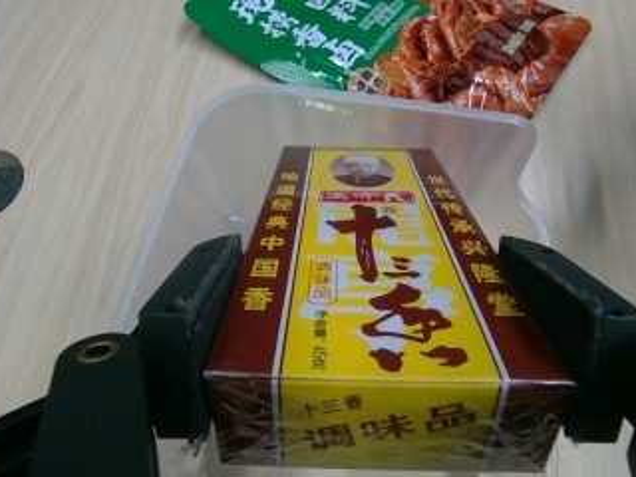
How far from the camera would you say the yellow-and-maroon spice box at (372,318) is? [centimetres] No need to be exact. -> ~8 centimetres
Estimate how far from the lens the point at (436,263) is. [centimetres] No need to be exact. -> ~9 centimetres
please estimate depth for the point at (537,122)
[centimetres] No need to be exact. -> ~26 centimetres
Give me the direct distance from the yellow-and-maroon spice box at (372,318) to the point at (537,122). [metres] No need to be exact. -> ~0.24 metres
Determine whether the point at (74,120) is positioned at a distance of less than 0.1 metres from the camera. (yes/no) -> no
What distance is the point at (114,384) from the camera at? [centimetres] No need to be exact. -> ~6 centimetres
